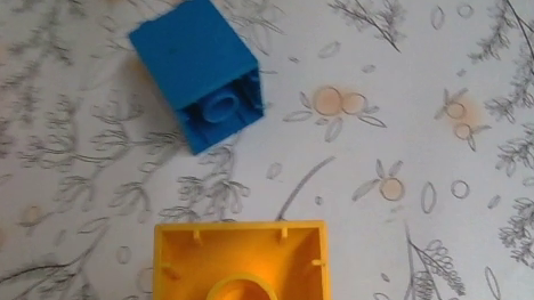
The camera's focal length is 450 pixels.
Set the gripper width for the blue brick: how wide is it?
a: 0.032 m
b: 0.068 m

a

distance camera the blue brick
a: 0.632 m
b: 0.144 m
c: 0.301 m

b

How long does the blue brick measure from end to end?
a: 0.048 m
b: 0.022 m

a

